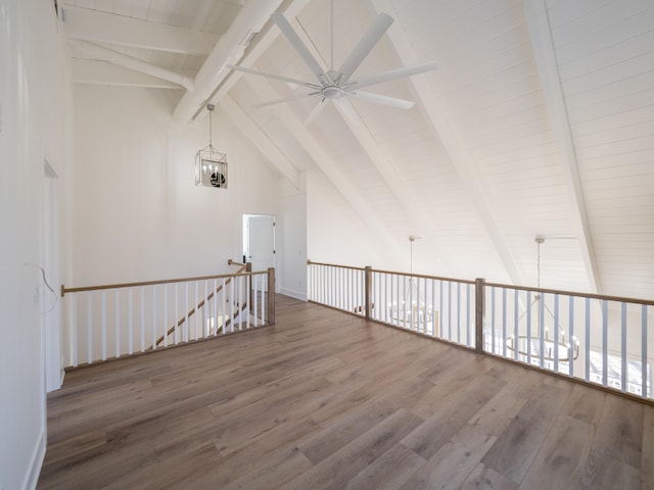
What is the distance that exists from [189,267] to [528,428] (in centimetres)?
588

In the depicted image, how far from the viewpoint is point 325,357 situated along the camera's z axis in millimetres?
3379

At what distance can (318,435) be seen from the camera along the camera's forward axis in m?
2.07

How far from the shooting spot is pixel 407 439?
203 cm

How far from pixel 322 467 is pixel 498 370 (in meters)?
2.24

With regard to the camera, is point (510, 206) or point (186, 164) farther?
point (186, 164)

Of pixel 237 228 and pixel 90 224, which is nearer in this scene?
pixel 90 224

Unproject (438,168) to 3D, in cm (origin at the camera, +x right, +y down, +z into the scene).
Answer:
(175, -119, 450)

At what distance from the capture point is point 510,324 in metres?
7.25

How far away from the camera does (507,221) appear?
187 inches

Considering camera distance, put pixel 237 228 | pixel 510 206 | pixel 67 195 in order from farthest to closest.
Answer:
pixel 237 228, pixel 510 206, pixel 67 195

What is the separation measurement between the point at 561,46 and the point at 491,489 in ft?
11.6

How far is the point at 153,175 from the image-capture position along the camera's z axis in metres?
5.51

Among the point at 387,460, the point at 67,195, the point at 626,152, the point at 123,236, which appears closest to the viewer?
the point at 387,460

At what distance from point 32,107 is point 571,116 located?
471 centimetres

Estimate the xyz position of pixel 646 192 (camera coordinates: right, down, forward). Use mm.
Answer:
(3719, -613, 3354)

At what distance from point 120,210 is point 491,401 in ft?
20.1

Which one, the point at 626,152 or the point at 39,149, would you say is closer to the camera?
the point at 39,149

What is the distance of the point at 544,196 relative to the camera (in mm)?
4023

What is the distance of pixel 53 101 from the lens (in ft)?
9.05

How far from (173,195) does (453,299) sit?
7.33 m

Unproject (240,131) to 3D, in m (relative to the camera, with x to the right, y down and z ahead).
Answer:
(-1.93, -2.55, 6.44)

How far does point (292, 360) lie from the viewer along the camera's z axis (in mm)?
3305
